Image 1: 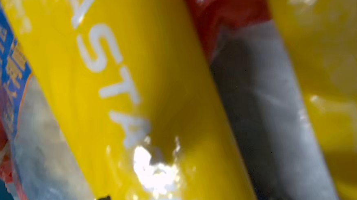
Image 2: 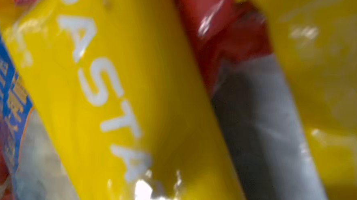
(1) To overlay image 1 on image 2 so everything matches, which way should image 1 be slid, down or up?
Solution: Down
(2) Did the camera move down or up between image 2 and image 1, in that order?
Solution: Down
